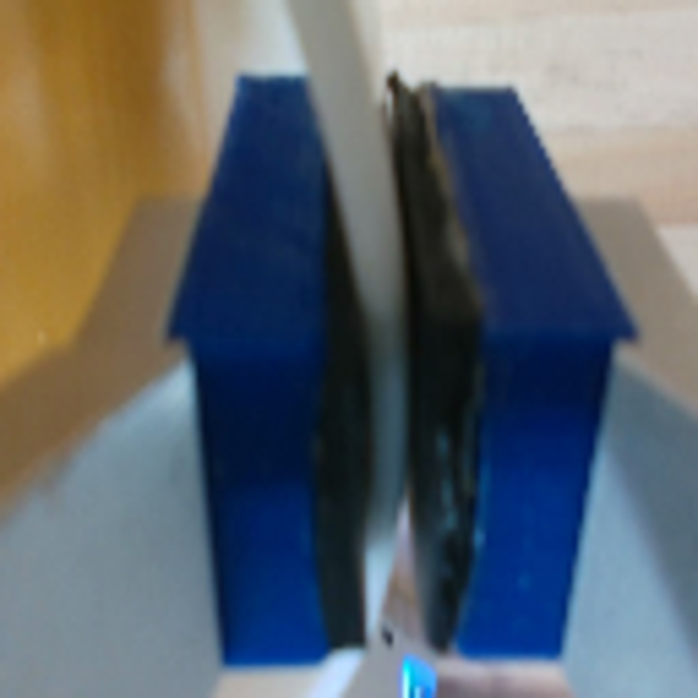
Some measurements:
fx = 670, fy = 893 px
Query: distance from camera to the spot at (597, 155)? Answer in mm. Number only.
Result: 266
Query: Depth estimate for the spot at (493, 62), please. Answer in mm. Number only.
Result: 248
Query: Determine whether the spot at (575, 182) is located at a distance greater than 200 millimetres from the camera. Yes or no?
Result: Yes.
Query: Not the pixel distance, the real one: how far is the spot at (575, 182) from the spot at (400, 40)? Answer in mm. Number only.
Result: 84
